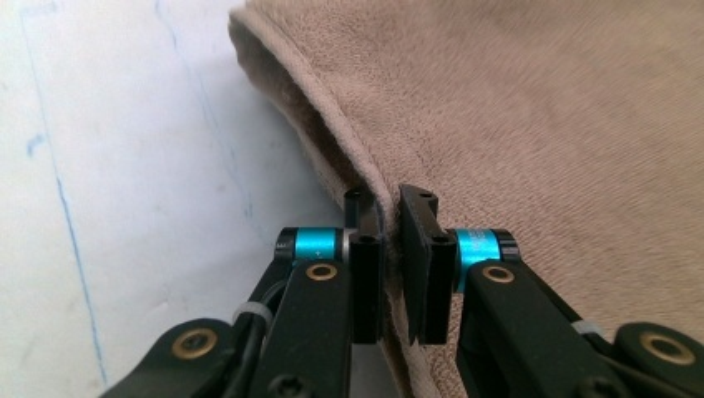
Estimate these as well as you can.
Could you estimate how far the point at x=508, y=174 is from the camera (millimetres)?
125 millimetres
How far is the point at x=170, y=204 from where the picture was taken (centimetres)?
12.2 centimetres
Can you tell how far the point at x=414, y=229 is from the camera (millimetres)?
84 millimetres
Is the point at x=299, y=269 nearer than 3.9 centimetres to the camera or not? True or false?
False
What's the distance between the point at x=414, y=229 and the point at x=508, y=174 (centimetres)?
5.9 centimetres
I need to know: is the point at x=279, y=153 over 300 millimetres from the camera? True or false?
False
